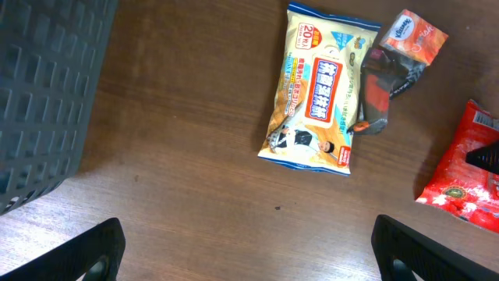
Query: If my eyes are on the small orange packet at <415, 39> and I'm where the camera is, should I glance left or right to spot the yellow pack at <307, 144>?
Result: left
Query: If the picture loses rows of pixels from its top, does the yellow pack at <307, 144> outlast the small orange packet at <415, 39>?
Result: yes
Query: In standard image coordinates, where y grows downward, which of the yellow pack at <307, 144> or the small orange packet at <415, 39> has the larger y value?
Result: the yellow pack
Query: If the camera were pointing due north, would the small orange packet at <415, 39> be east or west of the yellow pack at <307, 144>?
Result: east
